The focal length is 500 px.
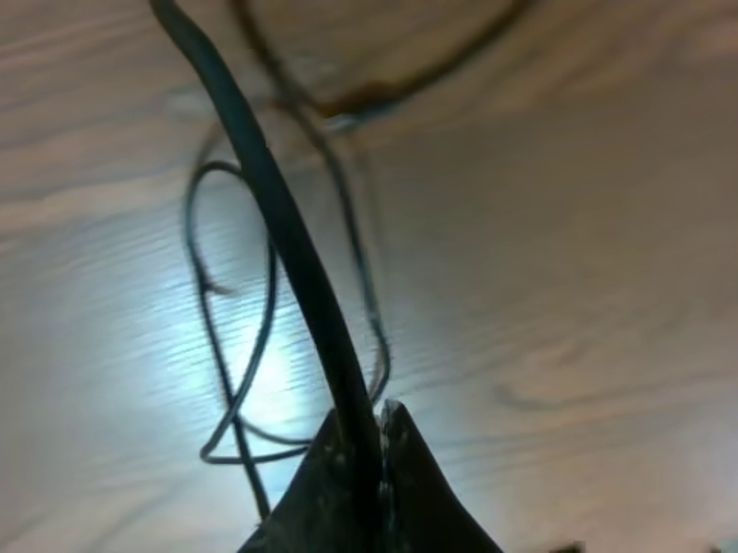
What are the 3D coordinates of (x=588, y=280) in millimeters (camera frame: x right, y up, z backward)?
(140, -2, -322)

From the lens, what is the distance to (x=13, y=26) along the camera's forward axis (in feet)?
0.69

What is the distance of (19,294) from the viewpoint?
0.26 metres

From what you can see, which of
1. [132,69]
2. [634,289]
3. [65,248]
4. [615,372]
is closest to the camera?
[132,69]

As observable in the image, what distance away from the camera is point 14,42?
0.21 m

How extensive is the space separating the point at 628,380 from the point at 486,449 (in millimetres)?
114

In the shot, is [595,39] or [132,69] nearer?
[132,69]

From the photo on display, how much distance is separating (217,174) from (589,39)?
0.20 m

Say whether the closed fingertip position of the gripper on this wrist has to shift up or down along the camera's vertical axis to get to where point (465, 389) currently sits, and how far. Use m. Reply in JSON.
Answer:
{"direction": "down", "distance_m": 0.042}

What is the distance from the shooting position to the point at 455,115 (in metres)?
0.26

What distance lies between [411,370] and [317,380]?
0.06m

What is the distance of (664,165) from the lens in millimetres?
297

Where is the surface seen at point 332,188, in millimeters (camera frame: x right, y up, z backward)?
(-19, 47, -266)

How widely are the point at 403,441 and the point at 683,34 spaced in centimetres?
29.4

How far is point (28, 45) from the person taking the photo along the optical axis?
21.5cm

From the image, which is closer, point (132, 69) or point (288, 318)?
point (132, 69)

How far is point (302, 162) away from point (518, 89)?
0.12m

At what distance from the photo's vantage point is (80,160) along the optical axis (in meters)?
0.24

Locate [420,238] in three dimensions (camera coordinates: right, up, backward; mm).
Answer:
(30, 22, -288)

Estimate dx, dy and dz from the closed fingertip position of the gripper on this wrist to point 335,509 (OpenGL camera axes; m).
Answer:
(-0.002, 0.007, 0.036)

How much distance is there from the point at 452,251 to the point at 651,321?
0.526 ft

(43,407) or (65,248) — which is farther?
(43,407)

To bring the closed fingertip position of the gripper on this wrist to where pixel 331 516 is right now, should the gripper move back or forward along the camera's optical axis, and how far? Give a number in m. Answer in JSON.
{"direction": "back", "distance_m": 0.037}

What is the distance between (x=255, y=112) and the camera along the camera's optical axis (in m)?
0.24

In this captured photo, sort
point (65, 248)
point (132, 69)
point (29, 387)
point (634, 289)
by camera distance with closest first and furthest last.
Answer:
point (132, 69), point (65, 248), point (29, 387), point (634, 289)

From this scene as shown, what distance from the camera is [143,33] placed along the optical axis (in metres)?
0.22

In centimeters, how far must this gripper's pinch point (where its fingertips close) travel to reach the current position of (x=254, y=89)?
19.8
